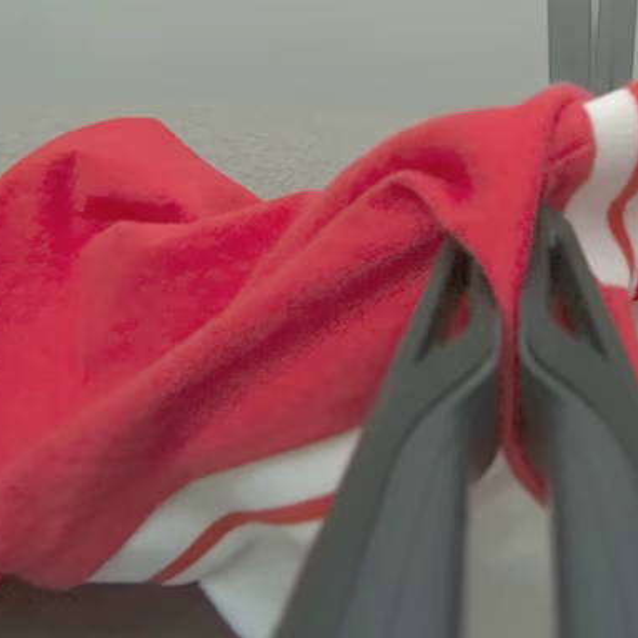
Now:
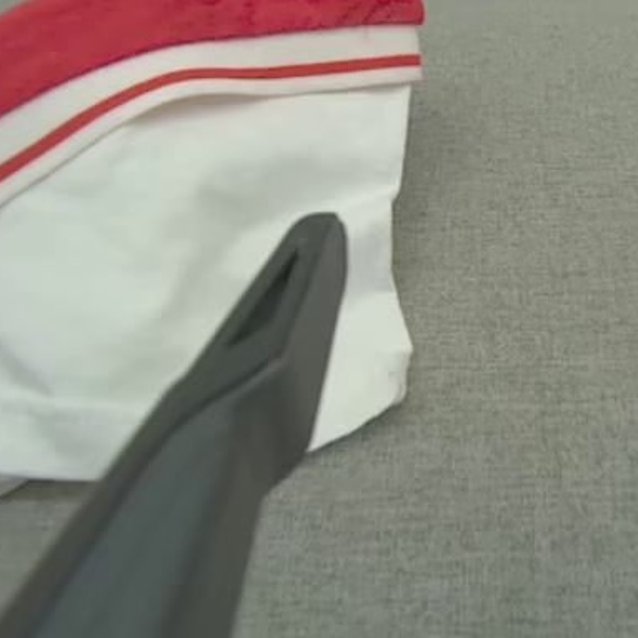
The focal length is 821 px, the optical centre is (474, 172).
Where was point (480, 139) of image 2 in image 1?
out of view
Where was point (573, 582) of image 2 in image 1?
out of view
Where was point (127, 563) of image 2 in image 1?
on the gripper
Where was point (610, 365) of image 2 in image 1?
out of view
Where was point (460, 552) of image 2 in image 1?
out of view
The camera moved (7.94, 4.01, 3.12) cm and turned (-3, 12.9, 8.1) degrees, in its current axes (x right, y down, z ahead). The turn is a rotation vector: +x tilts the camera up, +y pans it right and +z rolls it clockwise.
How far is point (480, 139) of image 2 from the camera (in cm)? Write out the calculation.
Same point in image 1: out of view, so can't triangulate
Depth ≈ 29.0 cm
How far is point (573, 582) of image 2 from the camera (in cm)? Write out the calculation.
Same point in image 1: out of view, so can't triangulate
Depth ≈ 16.9 cm
